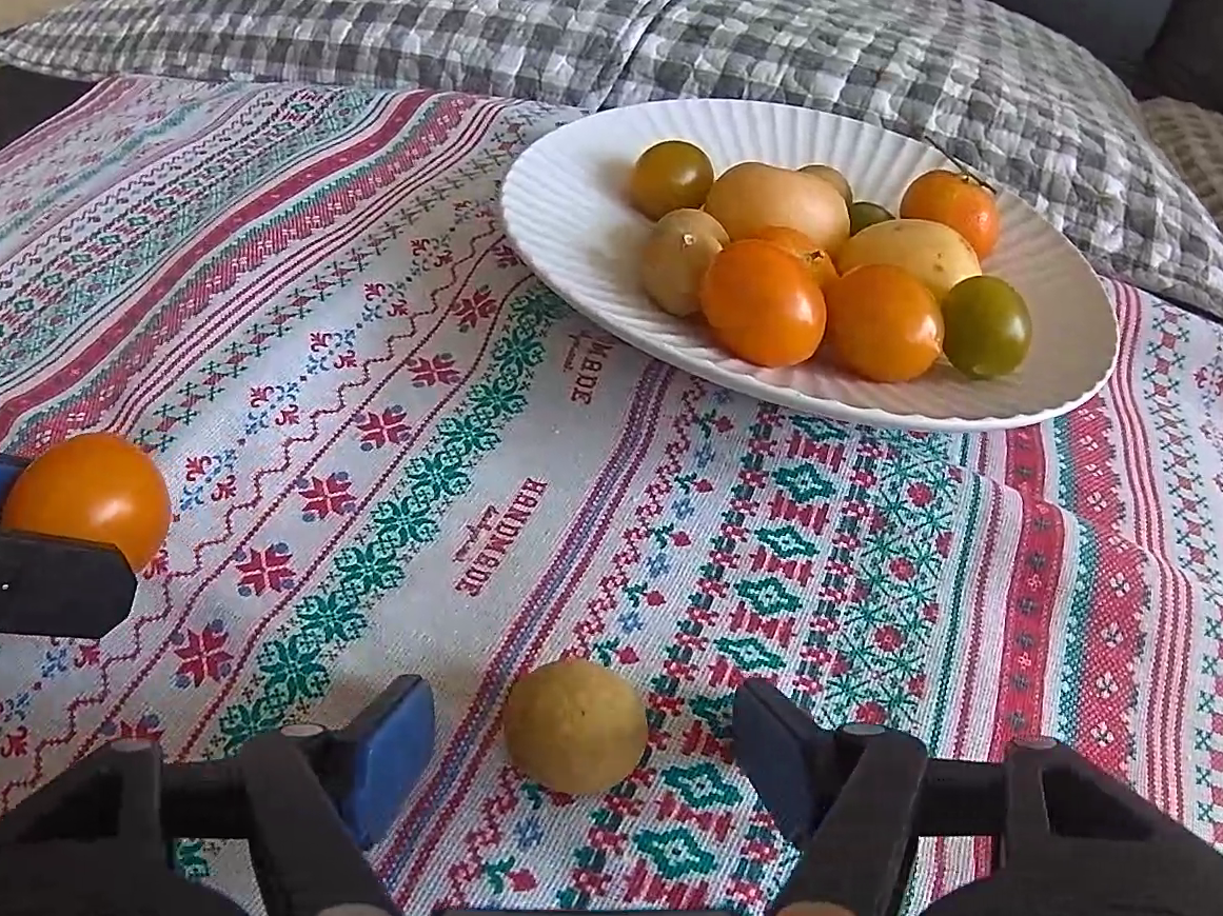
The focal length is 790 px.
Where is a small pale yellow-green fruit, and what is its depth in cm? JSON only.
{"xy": [574, 721], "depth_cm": 14.2}
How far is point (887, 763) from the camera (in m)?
0.084
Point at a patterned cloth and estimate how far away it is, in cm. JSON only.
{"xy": [416, 465], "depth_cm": 21.2}
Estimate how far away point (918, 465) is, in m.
0.201
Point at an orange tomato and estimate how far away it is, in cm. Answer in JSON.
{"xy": [761, 303], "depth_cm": 19.5}
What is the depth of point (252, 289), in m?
0.253
